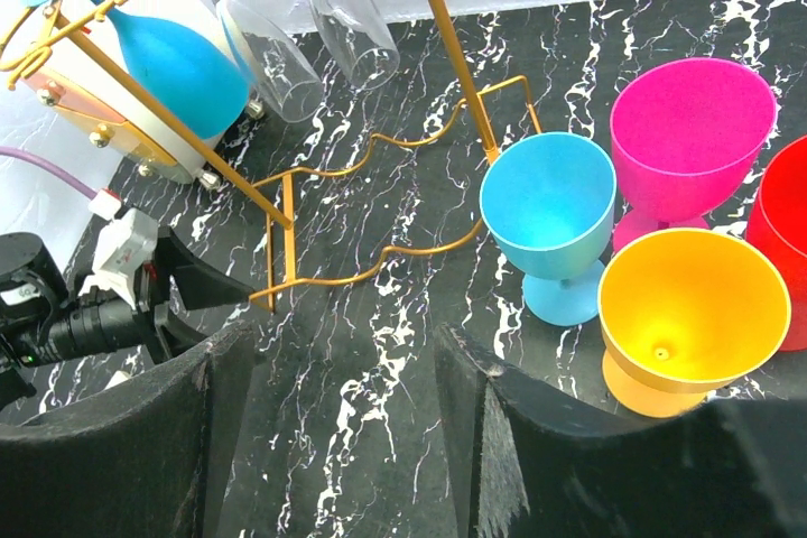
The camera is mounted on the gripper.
To come in line with the gripper, the yellow bowl at (693, 299) has to travel across the image to the left.
Horizontal direction the rack at (59, 28) must be moved in the image to align with the gripper: right.
Toward the yellow bowl at (693, 299), the rack at (59, 28) must move in the image in this vertical direction: down.
